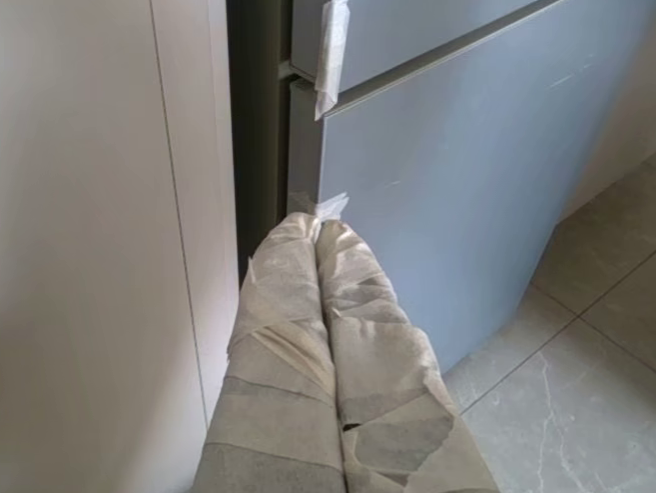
does the surface at <594, 304> sit further than 100 cm away from the lens
True or false?
Answer:
True.
How far does the lowest panel seen at <467, 178> lie from the point of view of this shot? (Unit: centimetres) Reply in plain English.
Answer:
Estimated at 80.6 cm.
nearer the camera? the surface at <194, 353> or the surface at <582, 467>
Reply in plain English.
Answer:
The closer one is the surface at <194, 353>.
Is it the case that the surface at <28, 8> is closer to the camera than the surface at <648, 309>? True or false?
Answer:
True.
From the camera, how far is the surface at <515, 328>? (Unit: centimetres) Reply in plain English.
Answer:
Around 138.5 cm.
how far away is the surface at <194, 353> from the lowest panel seen at <467, 178>
(Unit: centimetres) Reply in plain English.
Answer:
I get 38.7 cm.
What's the depth of the surface at <599, 21> in this frame? (Unit: centimetres) Reply in plain English.
Answer:
Around 80.6 cm.
